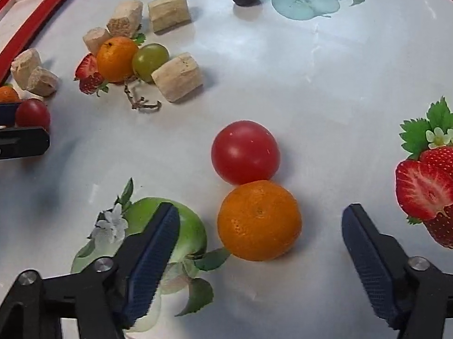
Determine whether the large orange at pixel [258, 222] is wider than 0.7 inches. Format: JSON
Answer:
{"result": true}
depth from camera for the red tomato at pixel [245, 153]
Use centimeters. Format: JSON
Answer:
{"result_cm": 12.6}
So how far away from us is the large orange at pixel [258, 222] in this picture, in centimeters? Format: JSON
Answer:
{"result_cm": 10.5}
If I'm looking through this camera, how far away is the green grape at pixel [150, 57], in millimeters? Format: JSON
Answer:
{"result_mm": 177}
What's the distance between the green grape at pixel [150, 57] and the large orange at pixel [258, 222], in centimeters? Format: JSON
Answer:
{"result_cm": 13.3}
